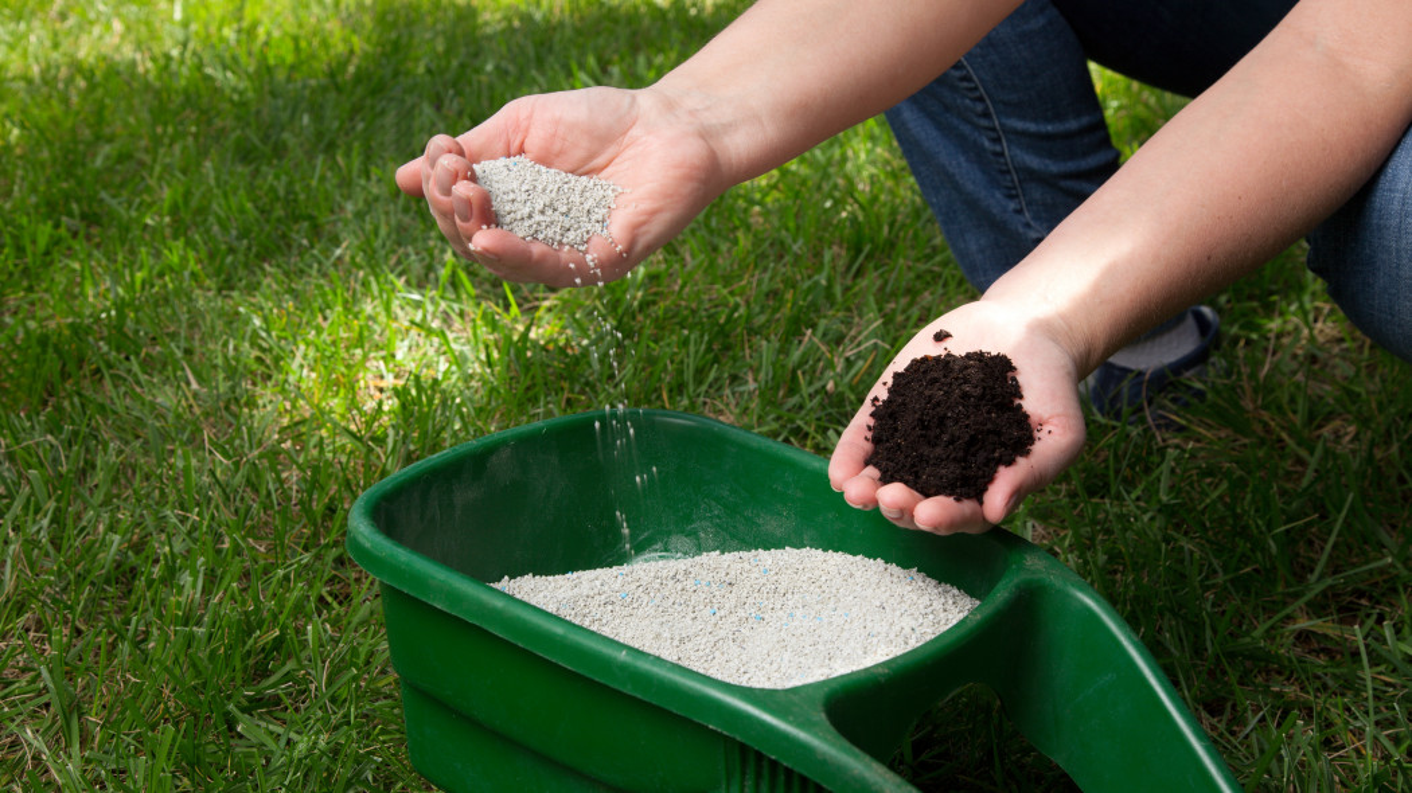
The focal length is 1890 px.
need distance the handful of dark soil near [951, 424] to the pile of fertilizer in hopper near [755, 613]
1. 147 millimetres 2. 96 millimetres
1.

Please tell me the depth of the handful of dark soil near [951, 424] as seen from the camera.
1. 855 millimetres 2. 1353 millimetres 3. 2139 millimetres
1.

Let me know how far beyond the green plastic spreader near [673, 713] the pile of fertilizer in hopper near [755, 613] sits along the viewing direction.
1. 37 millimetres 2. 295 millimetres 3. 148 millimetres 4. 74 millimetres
3.

